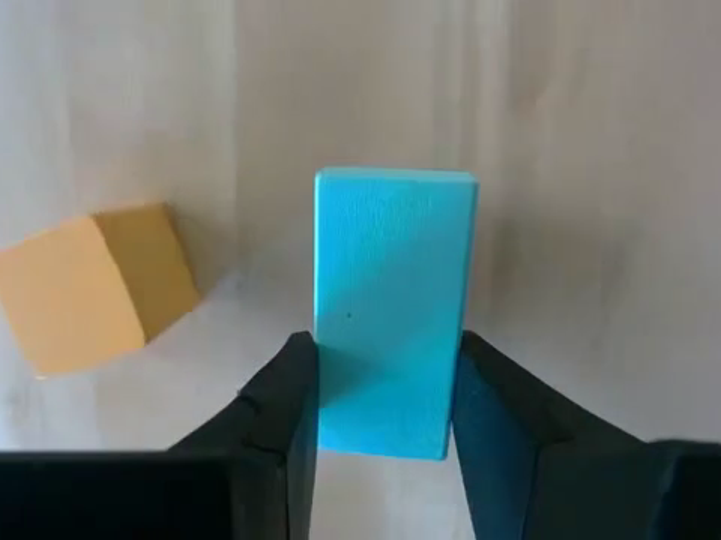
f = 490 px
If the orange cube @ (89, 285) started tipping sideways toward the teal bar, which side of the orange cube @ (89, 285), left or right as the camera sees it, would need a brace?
right
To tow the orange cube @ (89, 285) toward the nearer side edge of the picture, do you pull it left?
yes
